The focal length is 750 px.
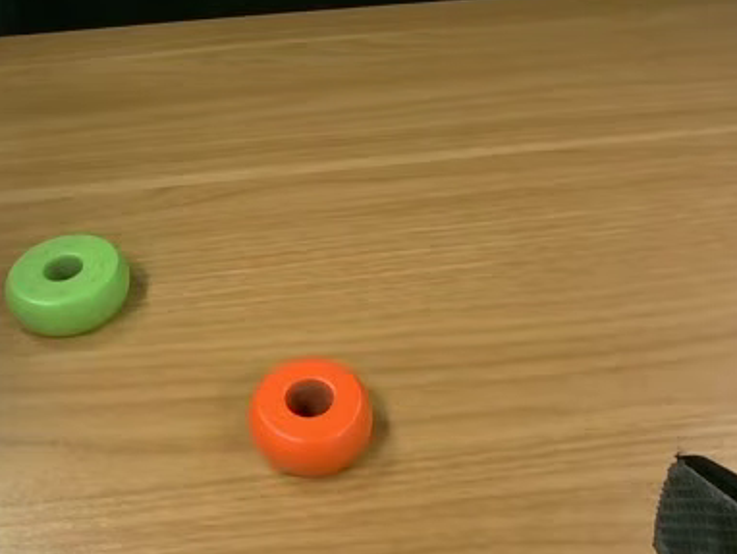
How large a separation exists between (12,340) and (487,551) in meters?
0.208

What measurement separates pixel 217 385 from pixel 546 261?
16.2cm

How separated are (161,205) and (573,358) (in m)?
0.216

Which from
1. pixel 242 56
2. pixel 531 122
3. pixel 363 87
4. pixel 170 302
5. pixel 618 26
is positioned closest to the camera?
pixel 170 302

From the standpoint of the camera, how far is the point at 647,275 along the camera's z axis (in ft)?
1.151

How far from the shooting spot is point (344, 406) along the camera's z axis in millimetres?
262

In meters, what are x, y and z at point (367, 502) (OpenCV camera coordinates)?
(-0.001, 0.076, 0.259)

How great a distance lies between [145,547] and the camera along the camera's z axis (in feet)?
0.797

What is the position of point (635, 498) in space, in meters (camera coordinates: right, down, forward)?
(0.088, 0.073, 0.264)

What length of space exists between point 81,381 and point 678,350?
240 mm

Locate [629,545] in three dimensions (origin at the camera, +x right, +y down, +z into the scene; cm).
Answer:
(8.2, 8.4, 25.1)

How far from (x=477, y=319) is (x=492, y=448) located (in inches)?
2.58

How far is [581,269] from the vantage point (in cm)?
35.2

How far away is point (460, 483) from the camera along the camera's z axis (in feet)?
0.873

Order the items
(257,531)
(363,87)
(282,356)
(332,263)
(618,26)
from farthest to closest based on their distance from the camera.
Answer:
1. (618,26)
2. (363,87)
3. (332,263)
4. (282,356)
5. (257,531)

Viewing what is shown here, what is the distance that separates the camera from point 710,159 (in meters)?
0.425

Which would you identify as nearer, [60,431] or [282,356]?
[60,431]

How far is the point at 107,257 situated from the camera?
319mm

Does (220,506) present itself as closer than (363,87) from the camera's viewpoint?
Yes

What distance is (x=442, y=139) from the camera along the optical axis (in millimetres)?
437

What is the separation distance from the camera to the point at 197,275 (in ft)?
1.131

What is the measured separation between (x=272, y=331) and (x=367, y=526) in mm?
97

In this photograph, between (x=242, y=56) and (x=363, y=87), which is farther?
(x=242, y=56)
